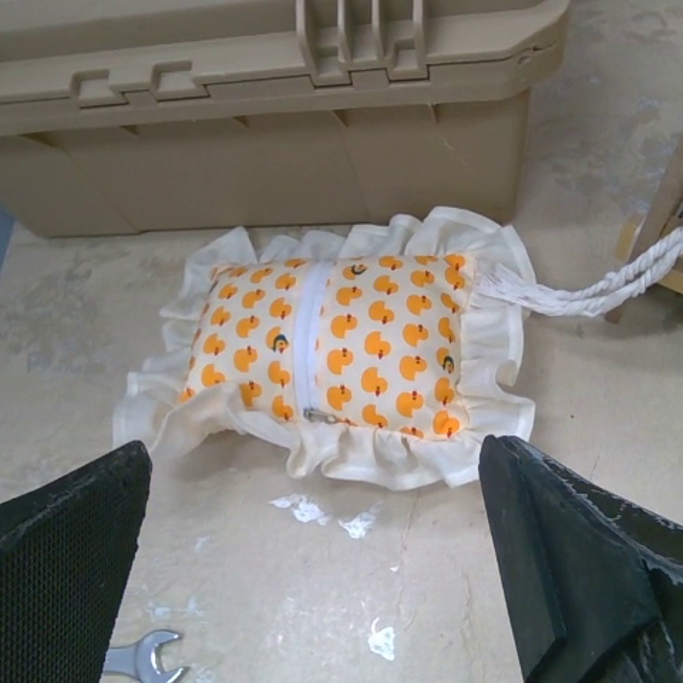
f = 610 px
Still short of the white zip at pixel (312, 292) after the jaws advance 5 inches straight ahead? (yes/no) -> Yes.
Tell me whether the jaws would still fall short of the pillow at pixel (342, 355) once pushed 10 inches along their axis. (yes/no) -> No.
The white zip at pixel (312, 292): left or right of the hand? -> left
